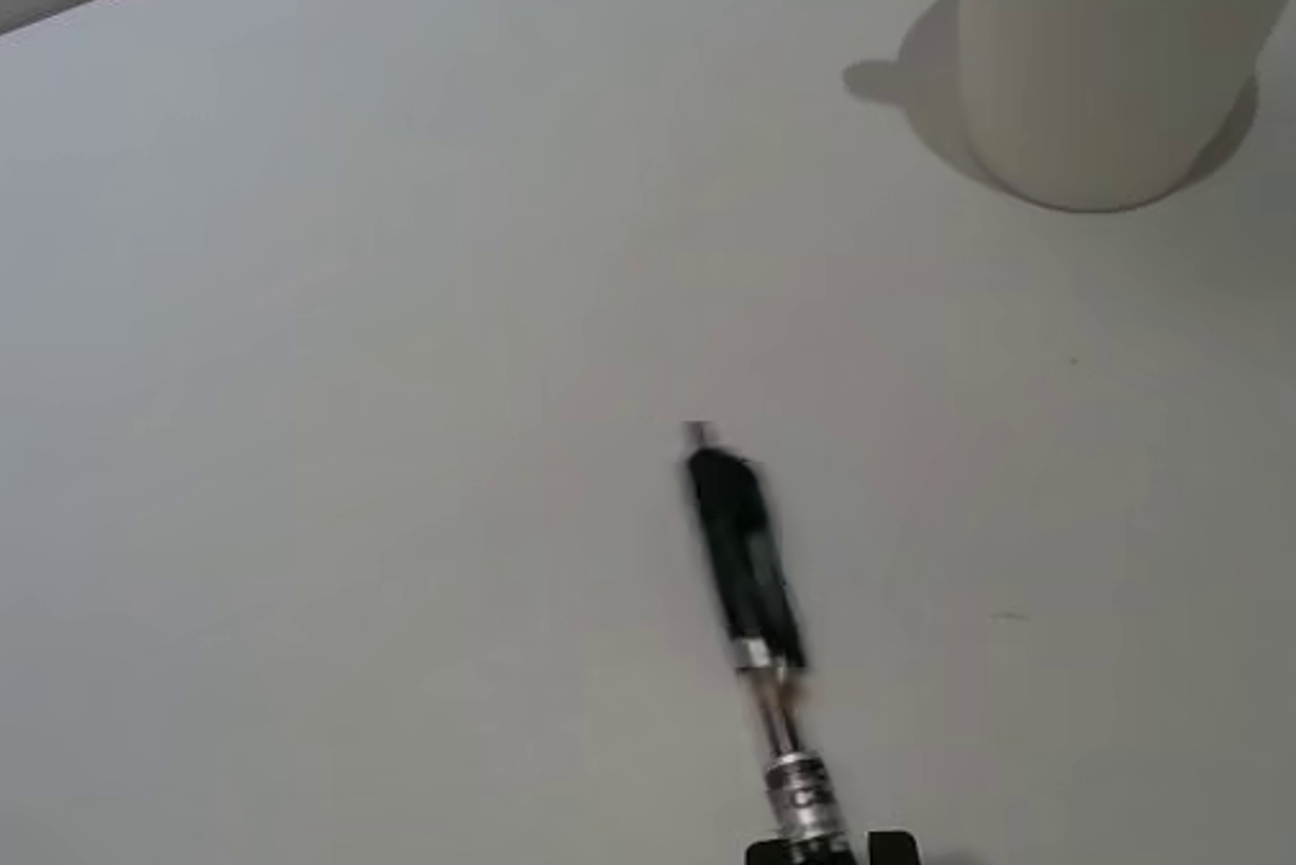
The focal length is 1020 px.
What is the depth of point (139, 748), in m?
0.185
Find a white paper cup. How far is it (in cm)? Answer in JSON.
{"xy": [1109, 42], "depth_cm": 19.3}
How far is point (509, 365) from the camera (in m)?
0.222
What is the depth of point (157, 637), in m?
0.194
